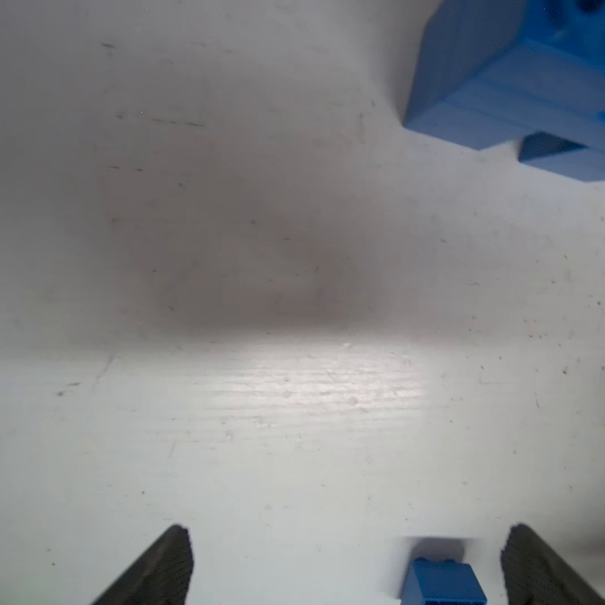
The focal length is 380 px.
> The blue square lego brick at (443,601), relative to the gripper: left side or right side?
right
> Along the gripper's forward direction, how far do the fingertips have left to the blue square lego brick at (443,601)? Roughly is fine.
4 centimetres
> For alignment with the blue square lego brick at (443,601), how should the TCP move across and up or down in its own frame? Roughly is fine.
right: 5 centimetres; down: 9 centimetres
